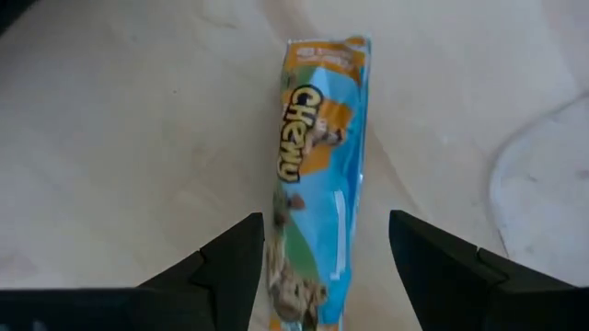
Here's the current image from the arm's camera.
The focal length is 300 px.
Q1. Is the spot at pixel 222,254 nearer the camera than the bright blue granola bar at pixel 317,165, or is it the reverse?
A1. the spot at pixel 222,254

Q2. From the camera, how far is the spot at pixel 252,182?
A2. around 13.8 centimeters

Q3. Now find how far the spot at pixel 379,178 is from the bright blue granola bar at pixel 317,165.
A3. around 5.0 centimeters

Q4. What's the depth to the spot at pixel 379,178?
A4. around 14.2 centimeters

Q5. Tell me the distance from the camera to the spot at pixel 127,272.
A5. around 14.8 centimeters

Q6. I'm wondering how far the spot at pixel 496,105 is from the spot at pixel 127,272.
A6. around 19.5 centimeters

